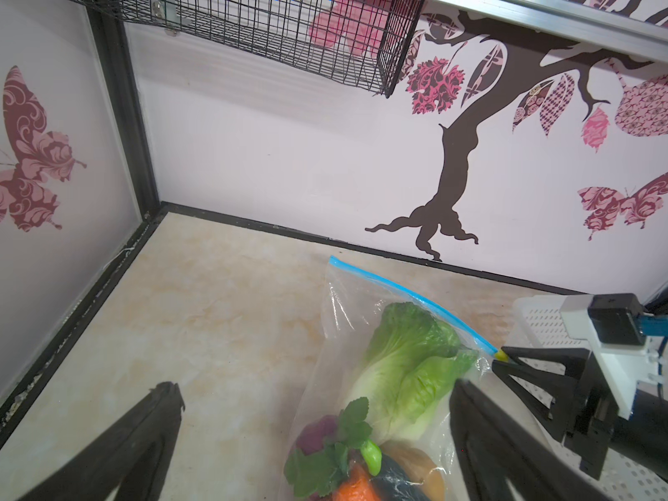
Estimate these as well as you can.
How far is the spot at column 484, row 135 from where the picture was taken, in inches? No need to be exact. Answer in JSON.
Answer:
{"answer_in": 20}
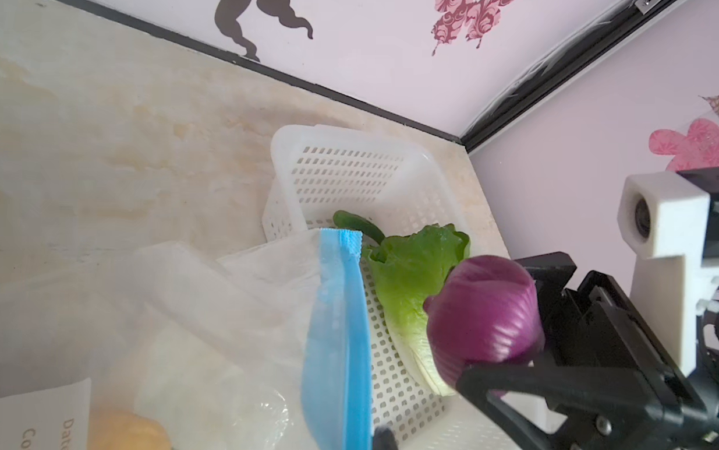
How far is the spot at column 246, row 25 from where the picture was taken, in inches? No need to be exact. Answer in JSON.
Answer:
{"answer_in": 21}
